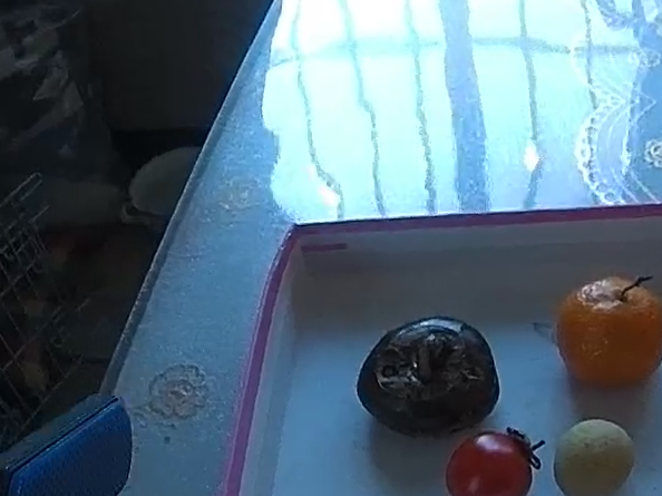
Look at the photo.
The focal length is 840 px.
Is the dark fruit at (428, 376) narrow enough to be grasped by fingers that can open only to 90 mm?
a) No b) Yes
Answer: b
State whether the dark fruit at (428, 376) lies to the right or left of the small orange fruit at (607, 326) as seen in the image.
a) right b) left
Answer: b
